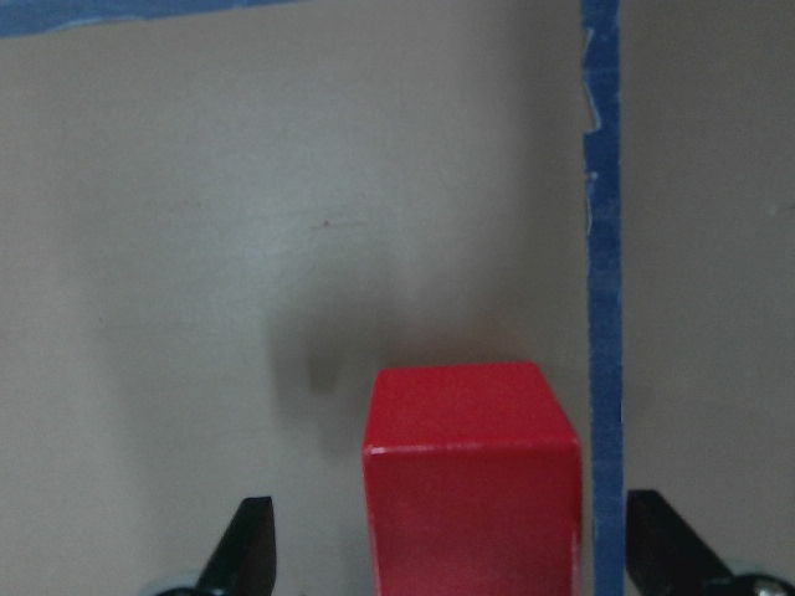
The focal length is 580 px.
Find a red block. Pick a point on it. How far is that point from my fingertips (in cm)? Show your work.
Where the fingertips would meet: at (445, 506), depth: about 16.0 cm
Red block: at (472, 491), depth: about 12.9 cm
Forward = object depth - fingertip depth = 12.9 - 16.0 = -3.1 cm
Right of the fingertips: about 0.4 cm
Down from the fingertips: about -1.5 cm
Straight-line distance = sqrt(forward^2 + right^2 + down^2) = sqrt((-3.1)^2 + 0.4^2 + (-1.5)^2) = 3.5 cm
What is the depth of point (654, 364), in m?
0.174
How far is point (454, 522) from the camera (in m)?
0.130
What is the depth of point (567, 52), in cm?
15.4
